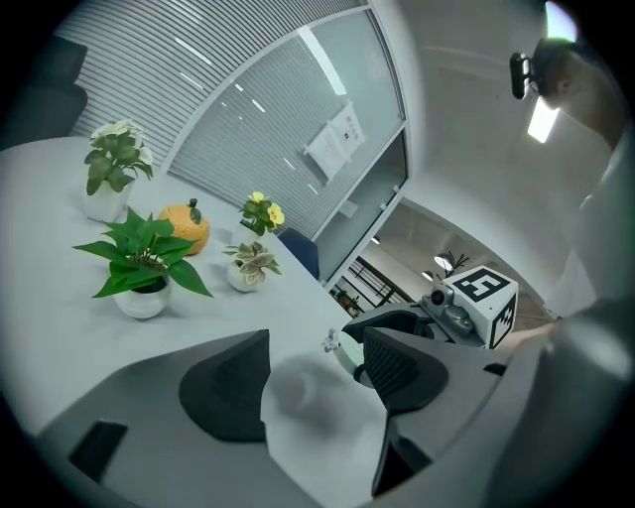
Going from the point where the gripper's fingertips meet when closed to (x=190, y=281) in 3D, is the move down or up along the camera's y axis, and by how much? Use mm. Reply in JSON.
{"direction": "up", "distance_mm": 31}

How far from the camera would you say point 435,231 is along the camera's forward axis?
2.670 metres

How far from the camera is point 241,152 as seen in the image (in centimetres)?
60.3

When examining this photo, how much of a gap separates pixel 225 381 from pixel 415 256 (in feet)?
13.033

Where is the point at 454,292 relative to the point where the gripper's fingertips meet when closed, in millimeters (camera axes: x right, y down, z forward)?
(154, -11, 26)

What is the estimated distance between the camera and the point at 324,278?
7.109ft

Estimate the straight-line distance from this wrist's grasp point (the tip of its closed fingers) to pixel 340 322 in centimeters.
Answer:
32.6

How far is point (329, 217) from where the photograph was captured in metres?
1.298

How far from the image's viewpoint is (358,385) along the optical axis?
21.2cm

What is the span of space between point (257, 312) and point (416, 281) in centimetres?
424.6

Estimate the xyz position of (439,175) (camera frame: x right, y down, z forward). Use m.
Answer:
(1.933, -1.281, 1.805)

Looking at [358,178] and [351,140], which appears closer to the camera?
[351,140]

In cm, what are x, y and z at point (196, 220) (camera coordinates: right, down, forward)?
(-19.8, -5.9, 20.6)

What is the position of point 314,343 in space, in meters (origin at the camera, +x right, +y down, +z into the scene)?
(-0.005, 0.162, 0.253)

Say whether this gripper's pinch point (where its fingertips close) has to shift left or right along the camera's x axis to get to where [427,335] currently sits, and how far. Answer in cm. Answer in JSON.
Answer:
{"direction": "right", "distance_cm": 11.3}

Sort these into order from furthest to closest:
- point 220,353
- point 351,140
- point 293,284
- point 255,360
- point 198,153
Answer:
point 351,140, point 198,153, point 293,284, point 255,360, point 220,353

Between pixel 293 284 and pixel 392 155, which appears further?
pixel 392 155

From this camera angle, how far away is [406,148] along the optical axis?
1408 mm

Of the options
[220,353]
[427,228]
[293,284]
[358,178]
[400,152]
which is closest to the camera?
[220,353]

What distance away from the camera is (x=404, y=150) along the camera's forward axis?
4.772 ft

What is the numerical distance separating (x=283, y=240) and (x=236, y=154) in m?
0.542

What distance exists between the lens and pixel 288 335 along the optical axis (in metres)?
0.231

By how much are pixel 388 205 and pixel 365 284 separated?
4.714 ft

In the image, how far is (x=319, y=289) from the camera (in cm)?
53.4

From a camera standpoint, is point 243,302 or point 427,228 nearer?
point 243,302

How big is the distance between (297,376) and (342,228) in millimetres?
2079

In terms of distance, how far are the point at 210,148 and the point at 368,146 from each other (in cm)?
115.4
